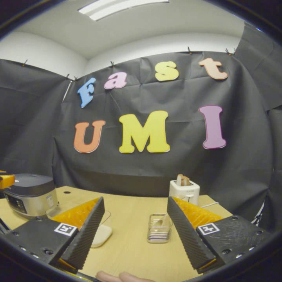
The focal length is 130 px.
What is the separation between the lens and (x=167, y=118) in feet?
2.666

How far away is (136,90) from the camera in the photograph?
0.956 metres

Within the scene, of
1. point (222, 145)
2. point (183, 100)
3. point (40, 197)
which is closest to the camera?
point (40, 197)

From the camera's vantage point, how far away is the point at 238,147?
0.635 meters

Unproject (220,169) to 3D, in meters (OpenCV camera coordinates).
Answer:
(0.495, 0.185, 0.668)

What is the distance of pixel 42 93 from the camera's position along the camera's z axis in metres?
0.970

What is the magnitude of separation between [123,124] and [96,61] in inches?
82.84

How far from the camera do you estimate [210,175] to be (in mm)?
690

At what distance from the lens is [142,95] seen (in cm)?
92.5

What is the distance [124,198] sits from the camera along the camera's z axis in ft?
2.472

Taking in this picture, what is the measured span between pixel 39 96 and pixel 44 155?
27.99 inches

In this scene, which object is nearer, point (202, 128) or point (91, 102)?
point (202, 128)

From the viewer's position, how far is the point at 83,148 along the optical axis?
0.992 metres

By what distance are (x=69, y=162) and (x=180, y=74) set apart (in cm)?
124.2

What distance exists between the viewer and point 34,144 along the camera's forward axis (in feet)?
2.895

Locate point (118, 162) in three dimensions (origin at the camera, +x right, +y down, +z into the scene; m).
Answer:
(-0.151, 0.167, 0.867)

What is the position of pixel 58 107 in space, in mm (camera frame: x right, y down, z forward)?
(-882, -439, 1151)

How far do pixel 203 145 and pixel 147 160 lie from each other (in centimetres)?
36.5

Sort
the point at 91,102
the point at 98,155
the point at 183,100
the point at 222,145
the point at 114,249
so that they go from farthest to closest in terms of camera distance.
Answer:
the point at 91,102 → the point at 98,155 → the point at 183,100 → the point at 222,145 → the point at 114,249

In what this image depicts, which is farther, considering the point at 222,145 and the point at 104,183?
the point at 104,183

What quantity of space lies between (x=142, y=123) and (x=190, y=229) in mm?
828

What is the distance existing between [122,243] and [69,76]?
1.907 meters

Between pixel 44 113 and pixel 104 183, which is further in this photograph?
pixel 44 113
